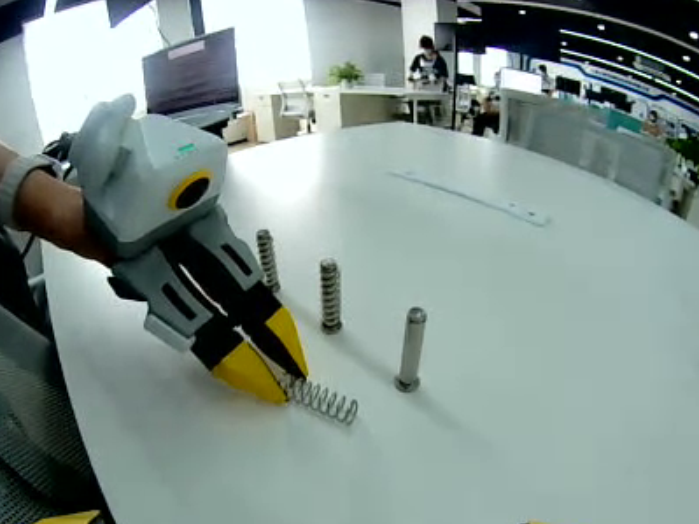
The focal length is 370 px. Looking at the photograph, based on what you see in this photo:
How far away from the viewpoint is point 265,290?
23.4 centimetres

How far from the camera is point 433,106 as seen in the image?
361.6 cm

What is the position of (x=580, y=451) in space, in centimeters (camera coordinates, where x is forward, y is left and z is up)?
(18.4, -15.5, -10.9)

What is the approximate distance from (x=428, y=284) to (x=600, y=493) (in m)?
0.232

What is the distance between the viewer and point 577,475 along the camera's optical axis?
0.168 meters

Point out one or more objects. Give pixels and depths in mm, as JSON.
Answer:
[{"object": "bare pin", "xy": [409, 349], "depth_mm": 219}, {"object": "spring", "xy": [323, 402], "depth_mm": 222}]

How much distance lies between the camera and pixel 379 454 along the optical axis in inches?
7.45

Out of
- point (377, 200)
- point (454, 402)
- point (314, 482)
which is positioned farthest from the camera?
point (377, 200)

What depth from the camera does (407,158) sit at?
773 mm

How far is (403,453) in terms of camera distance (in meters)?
0.190

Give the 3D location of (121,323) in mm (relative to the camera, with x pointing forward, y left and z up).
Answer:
(298, 212, -49)

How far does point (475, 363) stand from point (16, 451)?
33.8 centimetres

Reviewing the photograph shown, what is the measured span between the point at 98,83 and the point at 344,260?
4498 mm

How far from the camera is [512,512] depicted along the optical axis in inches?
6.02

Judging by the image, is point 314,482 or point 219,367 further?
point 219,367

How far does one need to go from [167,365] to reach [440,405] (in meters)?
0.202

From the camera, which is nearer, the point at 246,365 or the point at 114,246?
the point at 114,246

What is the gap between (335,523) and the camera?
0.152 metres
